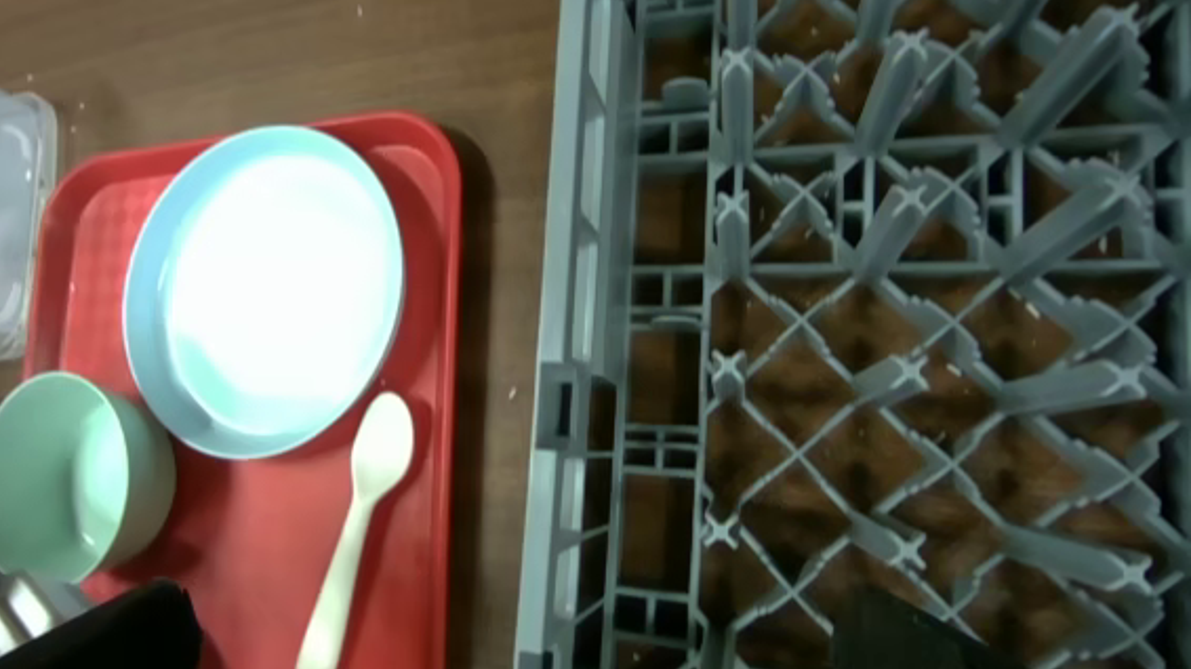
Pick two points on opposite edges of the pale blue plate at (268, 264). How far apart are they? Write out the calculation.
Physical size ≈ 18.4 cm
Edge pixels: (264, 129), (264, 455)
Apparent size = 455 − 129 = 326 px
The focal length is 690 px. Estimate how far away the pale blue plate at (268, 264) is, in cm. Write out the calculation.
Distance from the camera = focal length × physical size ÷ apparent size = 690 × 18.4 ÷ 326 = 38.9 cm
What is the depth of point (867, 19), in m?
0.283
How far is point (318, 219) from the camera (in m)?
0.386
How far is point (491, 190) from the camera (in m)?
0.359
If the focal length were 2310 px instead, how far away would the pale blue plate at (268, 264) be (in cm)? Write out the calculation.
Distance from the camera = focal length × physical size ÷ apparent size = 2310 × 18.4 ÷ 326 = 130.4 cm
